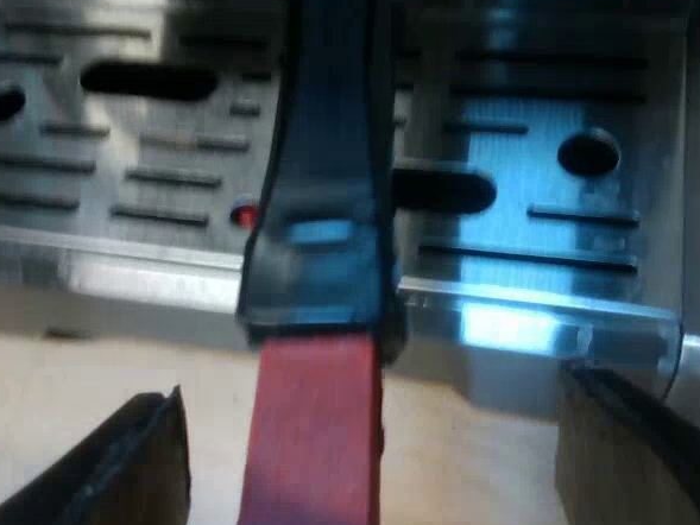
Roughly how far is the handle located at 325,149 from the drip tray located at 536,149 in the actual scene in cm? 13.5 centimetres.
Distance from camera to the drip tray located at 536,149: does it exceed 50 centimetres? Answer yes or no. No.
Depth to the handle located at 325,149, please. Report lengths in cm. 13.3 centimetres.
What's the distance from my viewpoint to pixel 234,286 in cm? 23.8 centimetres.
How far would I have to move to get from pixel 201,371 to pixel 374,418 in a straight line in cm? 18.6 centimetres.
At what distance from the camera does pixel 201,371 appear in cm? 28.7 centimetres.
